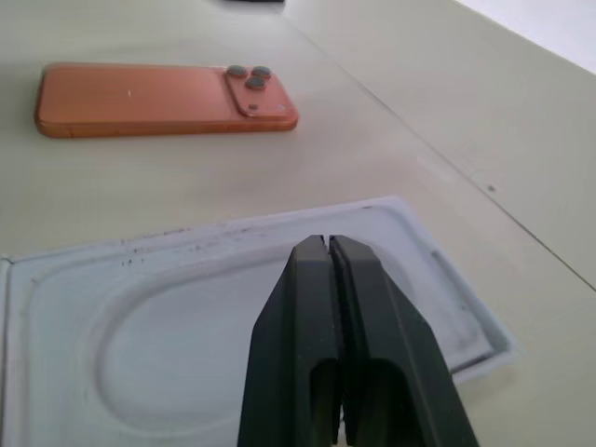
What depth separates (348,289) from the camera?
0.071m

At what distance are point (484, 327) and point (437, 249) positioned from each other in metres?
0.046

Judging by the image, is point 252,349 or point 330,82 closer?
point 252,349

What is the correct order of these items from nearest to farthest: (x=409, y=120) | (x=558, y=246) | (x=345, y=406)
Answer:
(x=345, y=406) < (x=558, y=246) < (x=409, y=120)

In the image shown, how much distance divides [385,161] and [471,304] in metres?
0.118

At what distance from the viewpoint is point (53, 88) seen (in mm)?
240

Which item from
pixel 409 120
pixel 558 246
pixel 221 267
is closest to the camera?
pixel 221 267

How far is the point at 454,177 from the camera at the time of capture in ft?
0.845

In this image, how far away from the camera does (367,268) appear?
0.075 m

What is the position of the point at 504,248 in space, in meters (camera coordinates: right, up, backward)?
(0.124, -0.015, -0.213)

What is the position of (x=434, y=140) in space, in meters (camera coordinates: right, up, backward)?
(0.112, 0.066, -0.289)

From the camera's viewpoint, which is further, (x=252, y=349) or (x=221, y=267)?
(x=221, y=267)

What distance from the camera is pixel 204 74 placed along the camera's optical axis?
28.6cm

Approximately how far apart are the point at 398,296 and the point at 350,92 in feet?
0.935

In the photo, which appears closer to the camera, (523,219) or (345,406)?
(345,406)

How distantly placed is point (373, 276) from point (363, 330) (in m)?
0.014

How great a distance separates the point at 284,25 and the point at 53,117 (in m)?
0.287

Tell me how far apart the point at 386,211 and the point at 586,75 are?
0.438 meters

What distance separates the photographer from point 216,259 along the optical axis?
0.538 feet

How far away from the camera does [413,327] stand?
0.213 feet

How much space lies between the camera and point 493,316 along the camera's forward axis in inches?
6.83

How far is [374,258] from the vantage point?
0.258ft

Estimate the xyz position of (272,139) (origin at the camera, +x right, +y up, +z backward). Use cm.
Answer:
(-1.4, 5.8, -25.3)
